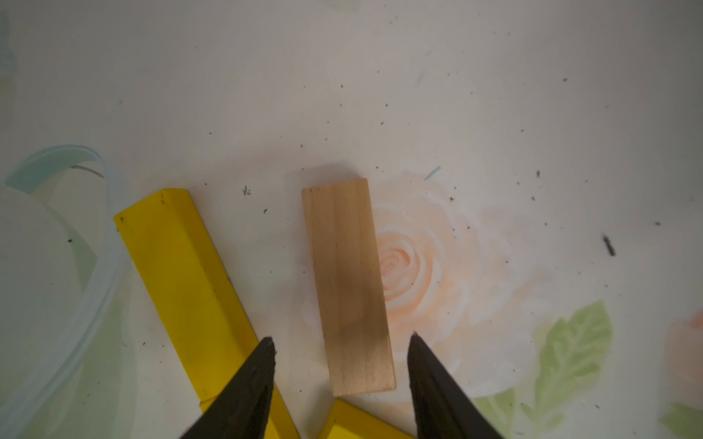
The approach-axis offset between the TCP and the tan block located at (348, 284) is 2.0 centimeters.
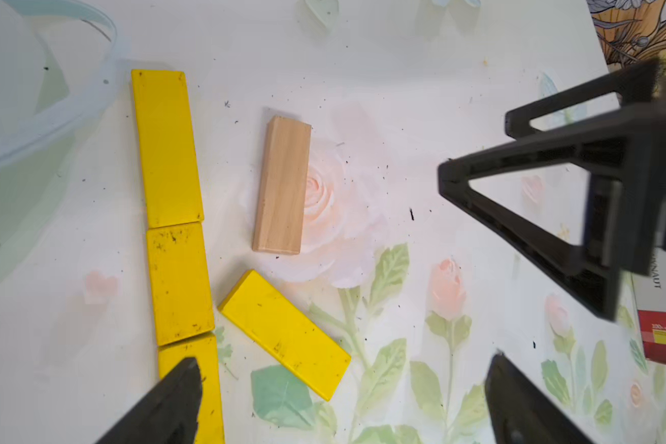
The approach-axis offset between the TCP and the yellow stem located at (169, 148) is 13.0 centimeters.
